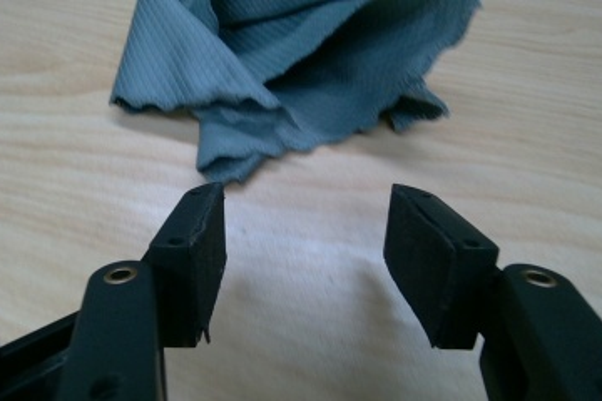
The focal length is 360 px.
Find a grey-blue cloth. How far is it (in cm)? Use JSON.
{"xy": [291, 96], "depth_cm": 15.1}
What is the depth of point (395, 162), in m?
0.14
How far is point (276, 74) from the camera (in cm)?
14.1
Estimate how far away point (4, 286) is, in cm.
11.8
